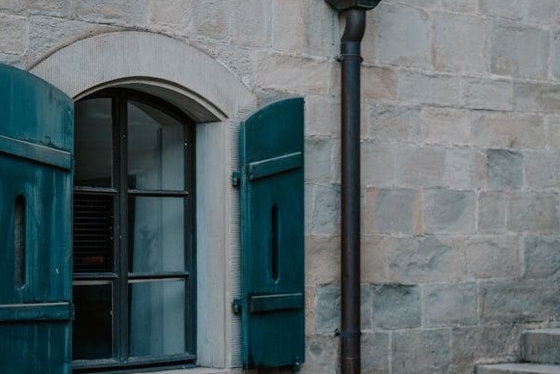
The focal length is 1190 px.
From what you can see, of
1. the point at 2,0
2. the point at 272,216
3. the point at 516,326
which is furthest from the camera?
the point at 516,326

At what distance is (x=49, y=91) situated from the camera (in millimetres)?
5474

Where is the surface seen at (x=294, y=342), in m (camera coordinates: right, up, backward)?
(0.08, -0.85, -6.48)

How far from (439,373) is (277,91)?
2037 millimetres

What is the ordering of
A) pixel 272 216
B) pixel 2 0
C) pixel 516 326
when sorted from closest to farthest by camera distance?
pixel 2 0 < pixel 272 216 < pixel 516 326

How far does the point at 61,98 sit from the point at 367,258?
87.6 inches

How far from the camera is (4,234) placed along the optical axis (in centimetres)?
528

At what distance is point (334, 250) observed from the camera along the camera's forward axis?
22.3 feet

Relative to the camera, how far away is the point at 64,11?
5661 mm

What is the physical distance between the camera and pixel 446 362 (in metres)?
7.25

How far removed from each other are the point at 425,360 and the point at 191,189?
187 cm

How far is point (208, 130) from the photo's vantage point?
6367 millimetres

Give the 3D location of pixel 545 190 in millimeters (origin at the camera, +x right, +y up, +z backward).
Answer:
(1720, -21, -7676)

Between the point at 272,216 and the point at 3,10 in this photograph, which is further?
the point at 272,216

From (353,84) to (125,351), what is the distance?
6.48 ft

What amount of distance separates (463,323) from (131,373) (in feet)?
7.50

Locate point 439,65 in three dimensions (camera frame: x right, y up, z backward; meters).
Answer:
(0.97, 0.74, -7.26)

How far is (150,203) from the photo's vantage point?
248 inches

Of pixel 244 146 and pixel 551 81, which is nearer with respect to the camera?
pixel 244 146

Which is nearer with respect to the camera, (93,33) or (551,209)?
(93,33)

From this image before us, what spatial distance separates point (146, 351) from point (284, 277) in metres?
0.84

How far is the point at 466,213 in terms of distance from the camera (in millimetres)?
7364

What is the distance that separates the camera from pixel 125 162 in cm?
613
